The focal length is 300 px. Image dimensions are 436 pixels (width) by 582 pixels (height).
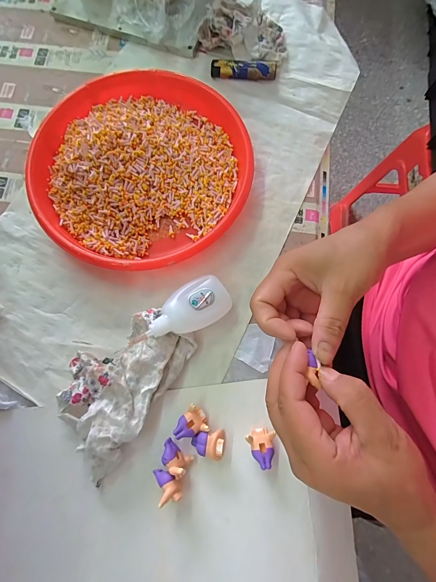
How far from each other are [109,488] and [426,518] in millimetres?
244

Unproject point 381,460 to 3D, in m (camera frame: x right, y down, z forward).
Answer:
(0.102, 0.105, 0.184)

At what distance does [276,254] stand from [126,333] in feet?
0.59

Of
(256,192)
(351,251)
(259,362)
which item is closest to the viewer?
(351,251)

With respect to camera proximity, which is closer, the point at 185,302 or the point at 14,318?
the point at 185,302

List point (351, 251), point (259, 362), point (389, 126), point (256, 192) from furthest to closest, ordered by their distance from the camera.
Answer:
1. point (389, 126)
2. point (256, 192)
3. point (259, 362)
4. point (351, 251)

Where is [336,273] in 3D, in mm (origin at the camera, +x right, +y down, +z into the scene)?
(90, -13, 224)

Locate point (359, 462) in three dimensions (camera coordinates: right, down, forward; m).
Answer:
(0.087, 0.106, 0.183)

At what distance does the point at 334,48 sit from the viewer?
14.78 inches

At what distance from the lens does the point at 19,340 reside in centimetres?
29.9

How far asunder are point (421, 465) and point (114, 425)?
0.23 meters

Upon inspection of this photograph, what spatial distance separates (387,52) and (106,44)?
1.37 m

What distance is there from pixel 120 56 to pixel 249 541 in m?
0.56

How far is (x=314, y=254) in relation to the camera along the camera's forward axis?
23.4cm

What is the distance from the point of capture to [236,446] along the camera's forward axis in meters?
0.28

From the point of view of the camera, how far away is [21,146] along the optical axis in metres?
0.35

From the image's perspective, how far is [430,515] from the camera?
7.22 inches

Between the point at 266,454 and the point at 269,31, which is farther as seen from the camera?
the point at 269,31

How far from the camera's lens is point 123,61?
0.39m

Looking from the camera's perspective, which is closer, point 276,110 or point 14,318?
point 14,318

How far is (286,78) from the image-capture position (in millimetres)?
371

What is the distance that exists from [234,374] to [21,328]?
0.22 metres

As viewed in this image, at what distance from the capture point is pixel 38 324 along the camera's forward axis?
303 mm
